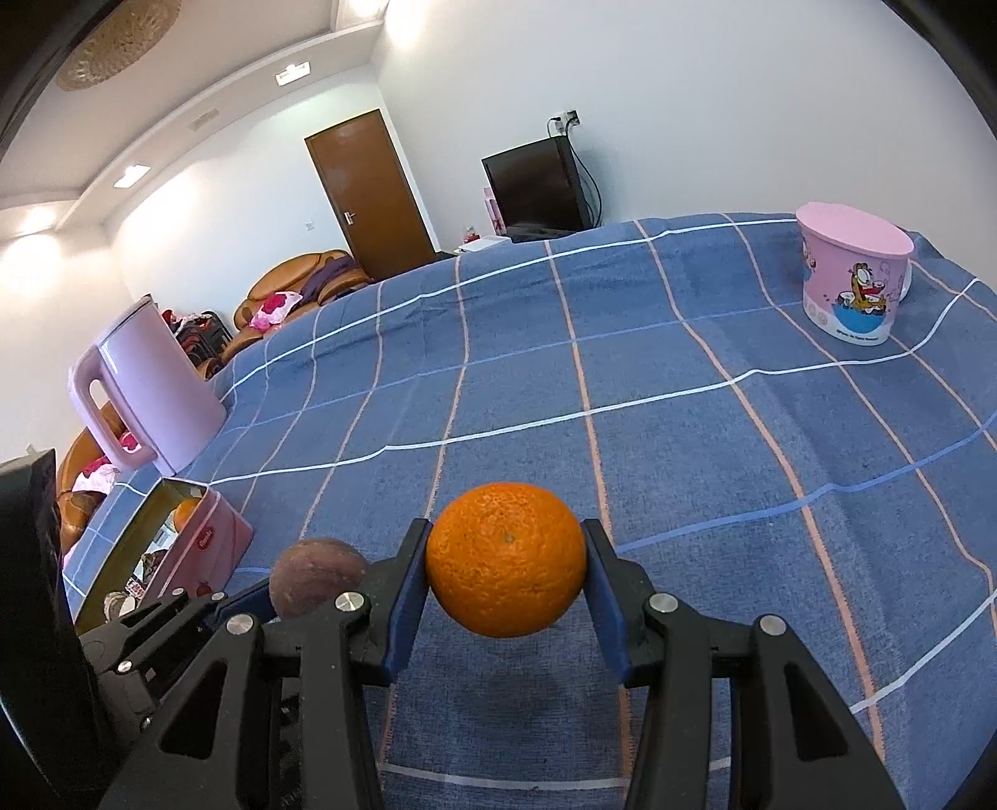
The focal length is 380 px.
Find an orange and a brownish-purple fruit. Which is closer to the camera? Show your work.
Orange: pixel (506, 549), depth ≈ 9.2 cm
Brownish-purple fruit: pixel (313, 572), depth ≈ 12.6 cm
Comparison: 9.2 < 12.6
Closer to the camera: orange
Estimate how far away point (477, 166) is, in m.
2.151
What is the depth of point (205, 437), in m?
0.387
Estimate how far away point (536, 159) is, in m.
1.335
